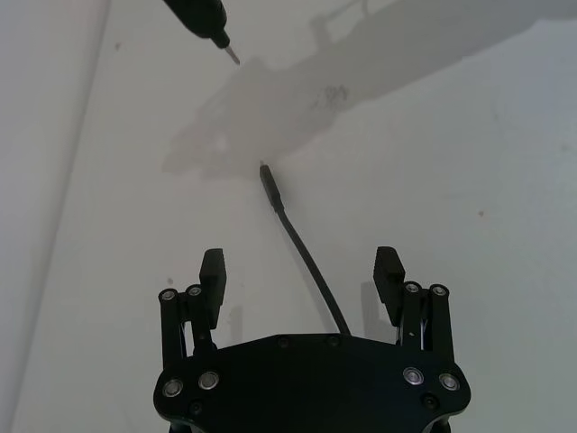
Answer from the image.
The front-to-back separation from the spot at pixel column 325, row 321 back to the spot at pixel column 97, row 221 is 129 mm.
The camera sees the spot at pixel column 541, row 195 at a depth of 193 mm.
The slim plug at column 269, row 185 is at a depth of 254 mm.
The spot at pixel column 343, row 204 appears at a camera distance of 232 mm.
